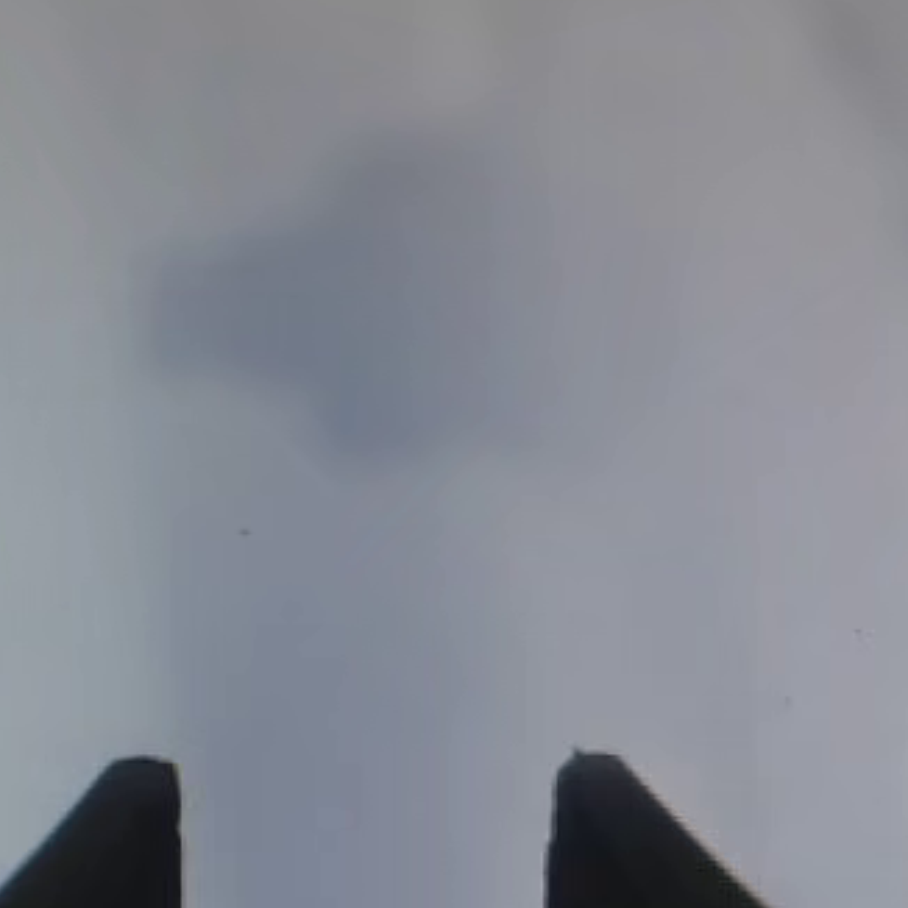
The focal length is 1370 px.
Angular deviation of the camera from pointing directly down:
18°
